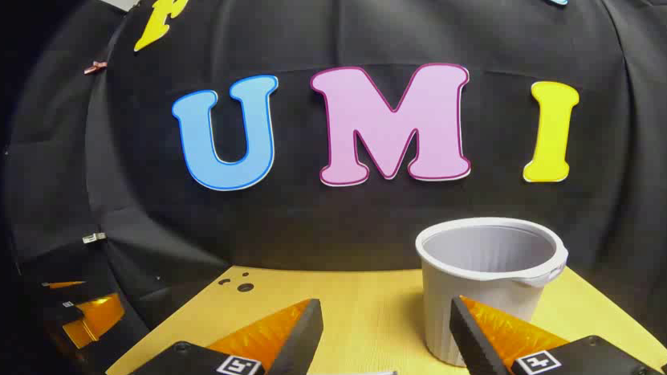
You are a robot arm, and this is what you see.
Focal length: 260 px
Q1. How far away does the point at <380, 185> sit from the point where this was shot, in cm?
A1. 55.4

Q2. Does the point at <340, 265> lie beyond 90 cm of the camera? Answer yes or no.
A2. no

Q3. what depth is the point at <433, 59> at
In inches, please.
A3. 17.0

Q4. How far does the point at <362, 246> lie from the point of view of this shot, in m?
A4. 0.628

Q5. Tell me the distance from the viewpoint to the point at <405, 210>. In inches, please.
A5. 22.3

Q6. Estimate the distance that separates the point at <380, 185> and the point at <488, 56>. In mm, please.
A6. 407

